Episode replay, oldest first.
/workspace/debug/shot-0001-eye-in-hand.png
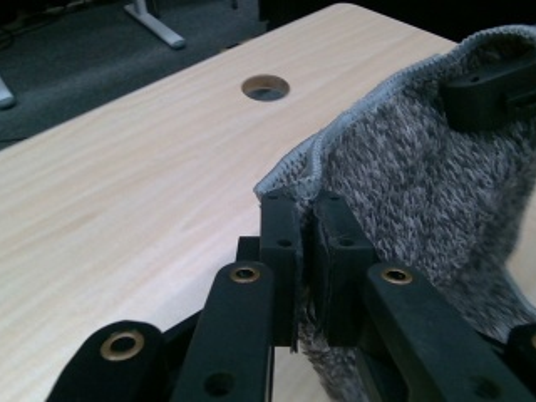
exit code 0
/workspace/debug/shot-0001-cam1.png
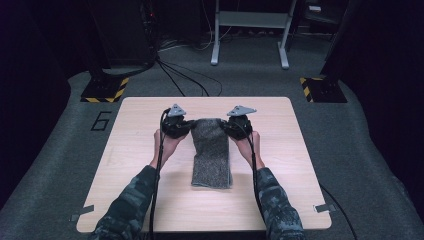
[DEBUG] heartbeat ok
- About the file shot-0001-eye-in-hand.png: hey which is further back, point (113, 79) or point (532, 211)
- I think point (113, 79).
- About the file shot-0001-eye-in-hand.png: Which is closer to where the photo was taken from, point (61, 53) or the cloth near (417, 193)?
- Closer: the cloth near (417, 193)
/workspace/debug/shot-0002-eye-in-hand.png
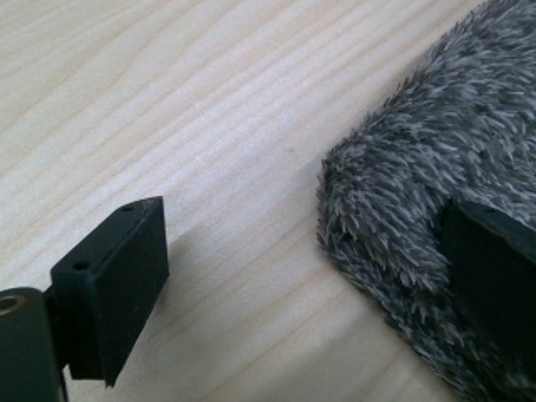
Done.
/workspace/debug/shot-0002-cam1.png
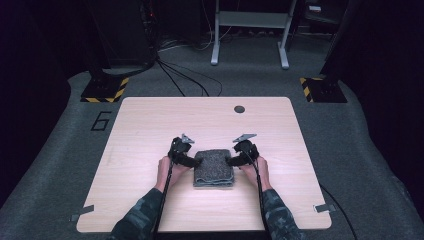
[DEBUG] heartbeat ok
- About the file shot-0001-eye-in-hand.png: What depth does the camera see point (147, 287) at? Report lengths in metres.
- 0.229 m from the camera.
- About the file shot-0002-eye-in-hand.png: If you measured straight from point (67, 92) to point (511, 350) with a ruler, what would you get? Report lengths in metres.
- I'd say 0.147 m.
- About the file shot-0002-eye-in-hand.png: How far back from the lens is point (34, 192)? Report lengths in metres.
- Roughly 0.114 m from the viewpoint.
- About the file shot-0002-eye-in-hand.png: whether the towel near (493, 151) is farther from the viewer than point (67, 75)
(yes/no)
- No
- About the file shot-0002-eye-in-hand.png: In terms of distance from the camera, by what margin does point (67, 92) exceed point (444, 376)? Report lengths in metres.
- Something like 0.044 m.
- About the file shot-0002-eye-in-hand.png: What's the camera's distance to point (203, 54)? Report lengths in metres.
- Point (203, 54) sits about 0.134 m away.
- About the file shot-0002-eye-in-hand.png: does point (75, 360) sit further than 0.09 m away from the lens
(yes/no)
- No
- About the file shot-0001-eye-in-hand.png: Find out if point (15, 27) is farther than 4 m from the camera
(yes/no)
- No
